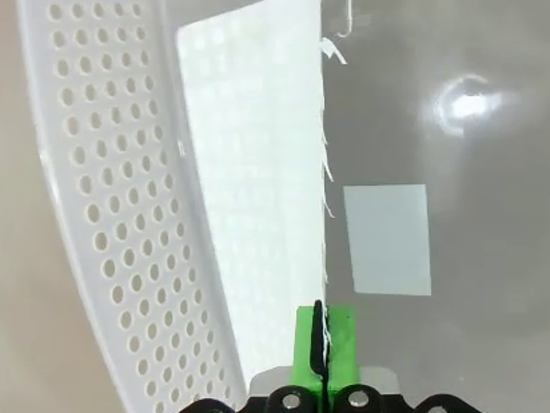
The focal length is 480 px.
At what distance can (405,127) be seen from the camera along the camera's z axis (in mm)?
185

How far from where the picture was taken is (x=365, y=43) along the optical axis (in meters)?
0.183

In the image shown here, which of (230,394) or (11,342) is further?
(11,342)

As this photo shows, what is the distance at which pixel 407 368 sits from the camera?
8.55 inches

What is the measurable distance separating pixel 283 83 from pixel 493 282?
0.401ft

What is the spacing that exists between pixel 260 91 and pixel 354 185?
5.7 cm

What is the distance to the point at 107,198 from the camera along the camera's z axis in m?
0.198

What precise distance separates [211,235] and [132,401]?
3.54 inches

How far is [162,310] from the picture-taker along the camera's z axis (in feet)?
0.729

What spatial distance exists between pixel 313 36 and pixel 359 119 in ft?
0.129

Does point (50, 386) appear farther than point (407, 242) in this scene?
Yes

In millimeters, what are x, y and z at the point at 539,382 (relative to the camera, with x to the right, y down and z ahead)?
(120, 82, 190)

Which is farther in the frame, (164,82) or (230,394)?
(230,394)

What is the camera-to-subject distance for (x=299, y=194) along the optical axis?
215mm

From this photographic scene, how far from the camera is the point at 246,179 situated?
22.5 cm

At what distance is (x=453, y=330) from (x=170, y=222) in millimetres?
140

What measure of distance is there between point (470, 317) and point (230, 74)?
0.151 meters

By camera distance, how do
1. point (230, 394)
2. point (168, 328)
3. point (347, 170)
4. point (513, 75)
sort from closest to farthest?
1. point (513, 75)
2. point (347, 170)
3. point (168, 328)
4. point (230, 394)

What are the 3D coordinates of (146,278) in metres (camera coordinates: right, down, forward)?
(-0.059, 0.032, 0.214)

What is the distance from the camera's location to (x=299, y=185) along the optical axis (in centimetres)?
21.3

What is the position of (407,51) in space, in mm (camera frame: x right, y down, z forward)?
(50, -60, 176)

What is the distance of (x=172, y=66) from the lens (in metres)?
0.225

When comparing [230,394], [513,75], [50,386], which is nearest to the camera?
[513,75]
